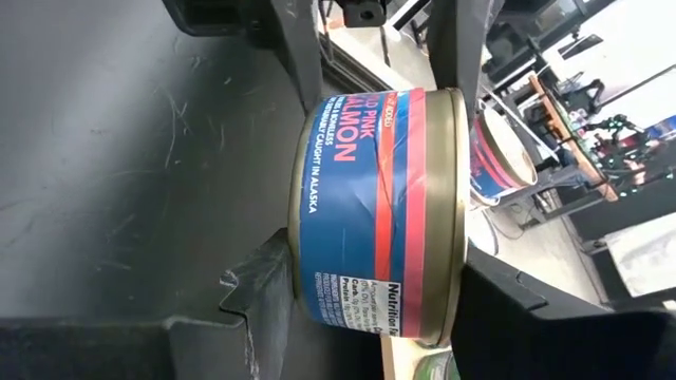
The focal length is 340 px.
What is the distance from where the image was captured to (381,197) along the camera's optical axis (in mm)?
83

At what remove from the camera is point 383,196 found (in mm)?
83

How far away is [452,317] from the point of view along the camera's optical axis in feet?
0.28

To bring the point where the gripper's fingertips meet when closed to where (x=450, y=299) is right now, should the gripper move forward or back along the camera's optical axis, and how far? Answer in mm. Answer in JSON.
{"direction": "back", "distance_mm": 25}

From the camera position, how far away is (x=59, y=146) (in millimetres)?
223

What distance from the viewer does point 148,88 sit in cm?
29.3

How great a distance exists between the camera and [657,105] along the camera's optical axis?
320.0 cm

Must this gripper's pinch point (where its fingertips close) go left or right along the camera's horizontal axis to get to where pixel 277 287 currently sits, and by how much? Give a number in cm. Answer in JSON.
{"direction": "left", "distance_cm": 2.4}

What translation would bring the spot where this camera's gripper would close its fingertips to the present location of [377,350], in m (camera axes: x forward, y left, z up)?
(0.209, -0.028, -0.134)

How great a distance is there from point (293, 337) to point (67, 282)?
0.507 feet

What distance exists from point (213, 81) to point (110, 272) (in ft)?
0.71

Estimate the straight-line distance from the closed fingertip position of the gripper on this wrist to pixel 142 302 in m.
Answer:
0.17

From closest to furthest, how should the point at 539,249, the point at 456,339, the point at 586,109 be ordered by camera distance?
the point at 456,339
the point at 586,109
the point at 539,249

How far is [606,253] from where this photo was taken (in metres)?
4.41

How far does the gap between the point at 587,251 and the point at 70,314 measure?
5.67 meters

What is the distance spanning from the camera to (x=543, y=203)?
12.051ft

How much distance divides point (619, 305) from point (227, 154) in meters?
5.22

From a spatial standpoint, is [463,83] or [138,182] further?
[138,182]

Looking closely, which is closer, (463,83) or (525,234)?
(463,83)

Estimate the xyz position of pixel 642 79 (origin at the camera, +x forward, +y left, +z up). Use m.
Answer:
(3.170, -2.858, 0.999)

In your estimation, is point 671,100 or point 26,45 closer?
point 26,45

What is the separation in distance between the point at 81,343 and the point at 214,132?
0.996 ft

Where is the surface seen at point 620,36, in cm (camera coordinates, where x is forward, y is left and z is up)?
(323.4, -270.6, 143.0)

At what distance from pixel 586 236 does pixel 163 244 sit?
563.9 centimetres

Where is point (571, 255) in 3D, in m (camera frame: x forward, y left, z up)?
(4.130, -2.863, -0.836)

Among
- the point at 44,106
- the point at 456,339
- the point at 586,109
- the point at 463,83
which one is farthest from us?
the point at 586,109

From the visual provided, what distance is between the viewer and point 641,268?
408.1 centimetres
